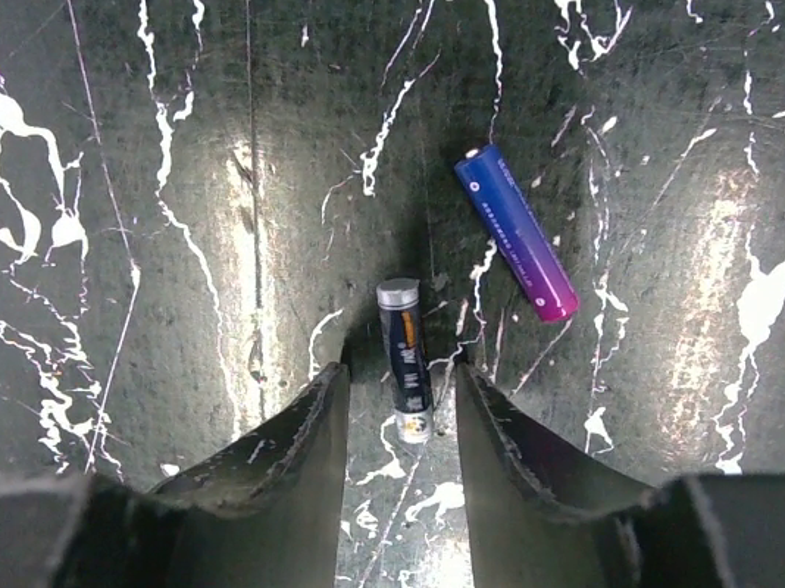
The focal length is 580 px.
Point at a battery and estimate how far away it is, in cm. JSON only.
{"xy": [484, 174], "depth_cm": 12.4}
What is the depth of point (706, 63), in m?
0.12
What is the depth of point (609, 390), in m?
0.15
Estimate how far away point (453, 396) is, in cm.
15.4
